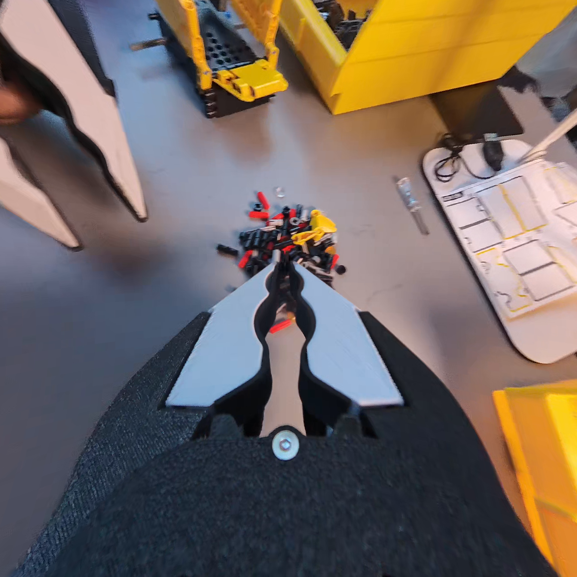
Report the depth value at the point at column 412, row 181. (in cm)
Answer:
24.2 cm
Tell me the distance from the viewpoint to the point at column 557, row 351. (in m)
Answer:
0.209 m
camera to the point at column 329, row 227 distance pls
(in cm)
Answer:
20.0 cm
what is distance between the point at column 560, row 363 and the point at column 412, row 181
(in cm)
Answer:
20.8 cm
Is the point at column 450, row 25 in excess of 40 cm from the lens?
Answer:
no
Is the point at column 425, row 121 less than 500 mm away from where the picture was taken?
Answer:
yes
